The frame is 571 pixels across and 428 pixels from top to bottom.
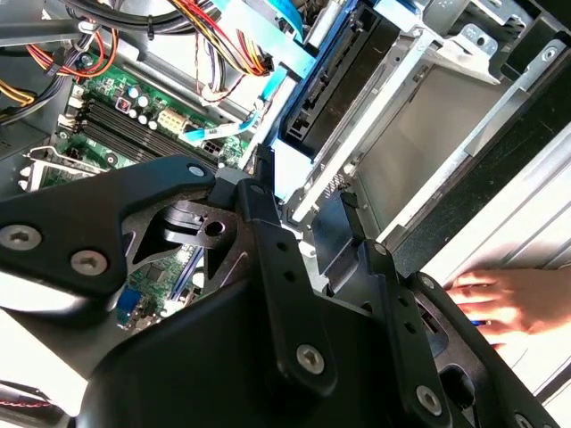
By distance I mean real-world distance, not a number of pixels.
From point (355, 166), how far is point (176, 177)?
263 mm

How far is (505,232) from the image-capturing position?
0.371 meters

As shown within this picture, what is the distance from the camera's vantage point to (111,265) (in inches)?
2.61

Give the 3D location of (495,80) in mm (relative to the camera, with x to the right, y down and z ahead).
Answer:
(93, -58, 153)

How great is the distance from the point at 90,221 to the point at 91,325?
0.021m

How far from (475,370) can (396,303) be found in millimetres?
28

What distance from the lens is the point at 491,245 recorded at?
0.379 m

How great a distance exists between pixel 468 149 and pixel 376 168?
13.9cm

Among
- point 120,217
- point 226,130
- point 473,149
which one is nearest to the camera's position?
point 120,217

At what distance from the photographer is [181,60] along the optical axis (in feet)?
0.970

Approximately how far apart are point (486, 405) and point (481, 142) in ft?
0.359

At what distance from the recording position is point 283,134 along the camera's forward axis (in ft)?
0.558

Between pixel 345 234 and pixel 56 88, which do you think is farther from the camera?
pixel 56 88

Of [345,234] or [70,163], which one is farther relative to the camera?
[70,163]

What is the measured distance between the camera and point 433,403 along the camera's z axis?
2.69 inches

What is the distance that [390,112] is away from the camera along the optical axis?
1.026 feet

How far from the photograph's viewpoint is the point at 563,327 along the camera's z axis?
0.362 metres

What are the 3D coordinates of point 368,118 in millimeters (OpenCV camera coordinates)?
(39, -44, 166)

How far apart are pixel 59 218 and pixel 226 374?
1.74 inches

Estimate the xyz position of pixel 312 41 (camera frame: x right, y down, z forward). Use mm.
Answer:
(13, -76, 156)

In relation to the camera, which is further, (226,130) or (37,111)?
(37,111)

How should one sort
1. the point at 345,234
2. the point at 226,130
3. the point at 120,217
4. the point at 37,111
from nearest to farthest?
the point at 120,217
the point at 345,234
the point at 226,130
the point at 37,111

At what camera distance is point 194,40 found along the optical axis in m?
0.288
